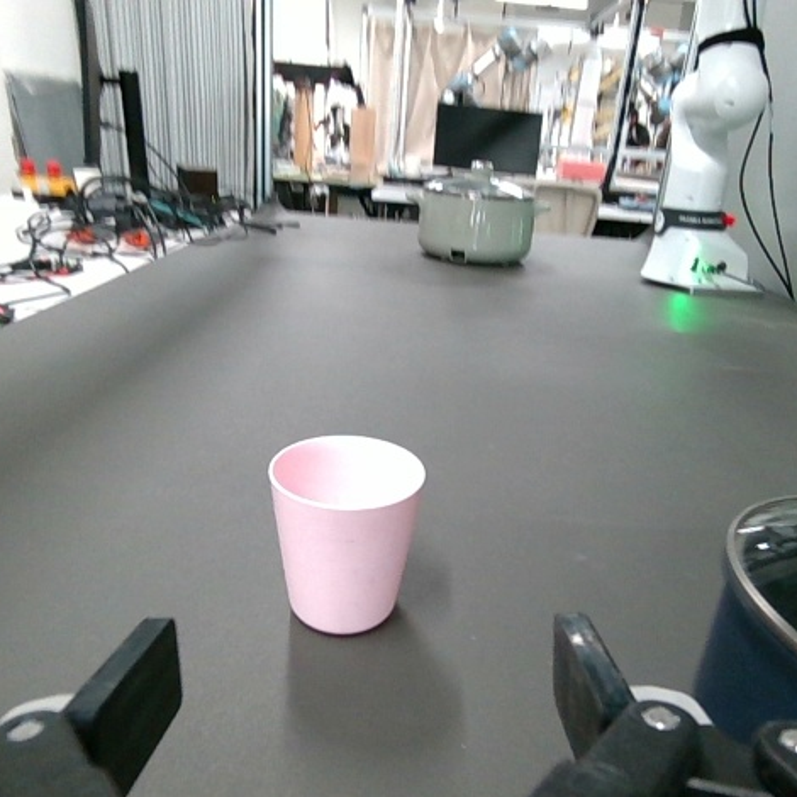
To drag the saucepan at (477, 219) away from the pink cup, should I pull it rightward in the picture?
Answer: yes
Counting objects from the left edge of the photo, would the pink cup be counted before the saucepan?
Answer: yes
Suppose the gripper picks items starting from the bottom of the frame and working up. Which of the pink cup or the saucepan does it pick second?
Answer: the saucepan
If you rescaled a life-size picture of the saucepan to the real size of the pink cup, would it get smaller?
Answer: yes
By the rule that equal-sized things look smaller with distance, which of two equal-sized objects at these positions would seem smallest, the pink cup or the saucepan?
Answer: the saucepan
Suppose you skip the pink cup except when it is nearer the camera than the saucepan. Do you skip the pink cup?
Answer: no
